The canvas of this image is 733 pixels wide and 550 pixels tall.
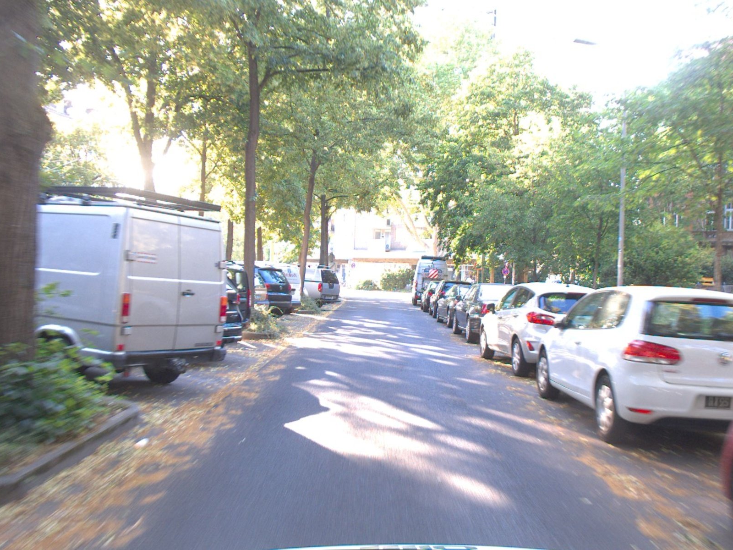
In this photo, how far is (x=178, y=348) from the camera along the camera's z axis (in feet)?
29.4

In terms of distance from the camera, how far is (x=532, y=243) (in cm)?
2919

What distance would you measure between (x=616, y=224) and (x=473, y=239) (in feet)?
47.4

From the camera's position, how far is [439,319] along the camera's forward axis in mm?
25978

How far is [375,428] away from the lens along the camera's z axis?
24.0 ft

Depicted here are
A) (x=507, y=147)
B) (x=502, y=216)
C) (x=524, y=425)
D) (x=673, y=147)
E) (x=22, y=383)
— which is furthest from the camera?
(x=507, y=147)

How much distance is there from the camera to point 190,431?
22.9ft

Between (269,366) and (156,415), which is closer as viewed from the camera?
(156,415)

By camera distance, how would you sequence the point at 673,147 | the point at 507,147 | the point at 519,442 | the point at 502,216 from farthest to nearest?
the point at 507,147 > the point at 502,216 > the point at 673,147 > the point at 519,442

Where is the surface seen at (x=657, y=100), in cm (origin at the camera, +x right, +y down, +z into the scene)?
(505, -290, 1276)

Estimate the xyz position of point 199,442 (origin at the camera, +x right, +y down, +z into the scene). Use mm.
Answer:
(-1483, 1420, 6602)

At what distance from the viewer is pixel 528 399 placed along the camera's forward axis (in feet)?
30.4

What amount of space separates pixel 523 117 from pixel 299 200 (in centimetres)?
1158

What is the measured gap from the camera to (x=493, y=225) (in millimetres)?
28676

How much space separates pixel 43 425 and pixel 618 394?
5.01 meters

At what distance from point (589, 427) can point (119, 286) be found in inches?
204

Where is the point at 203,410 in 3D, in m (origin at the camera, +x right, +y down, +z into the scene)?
(-1.76, 1.40, 8.04)

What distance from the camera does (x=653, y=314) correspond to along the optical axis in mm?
6815

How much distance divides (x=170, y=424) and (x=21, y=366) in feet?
6.98

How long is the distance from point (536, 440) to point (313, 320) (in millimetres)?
17859

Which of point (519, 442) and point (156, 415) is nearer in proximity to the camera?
point (519, 442)

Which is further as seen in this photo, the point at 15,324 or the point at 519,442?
the point at 519,442

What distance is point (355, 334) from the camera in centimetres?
1864
